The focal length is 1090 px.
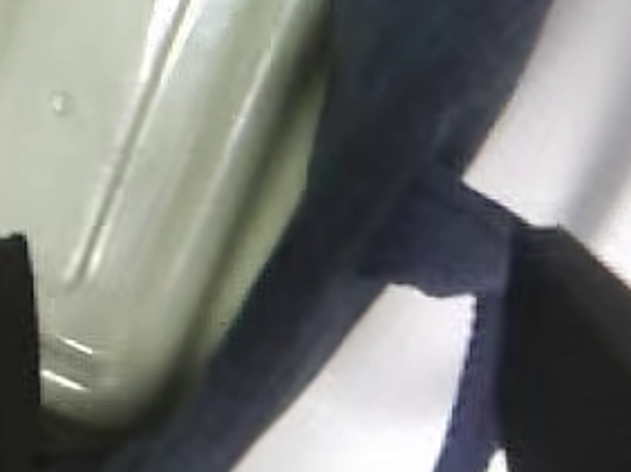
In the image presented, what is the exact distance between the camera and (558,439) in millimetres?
106

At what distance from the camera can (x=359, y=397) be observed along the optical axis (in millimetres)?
318

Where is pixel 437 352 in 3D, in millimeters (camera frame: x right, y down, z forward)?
(33, 31, 309)

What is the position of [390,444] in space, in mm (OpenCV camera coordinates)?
(20, 57, 317)

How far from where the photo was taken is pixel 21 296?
4.45 inches

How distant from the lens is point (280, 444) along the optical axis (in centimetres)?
32.6

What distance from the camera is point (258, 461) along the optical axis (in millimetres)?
329

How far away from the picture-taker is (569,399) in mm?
103

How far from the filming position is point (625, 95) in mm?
286

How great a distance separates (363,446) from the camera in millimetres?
319

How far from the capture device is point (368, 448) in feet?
1.045
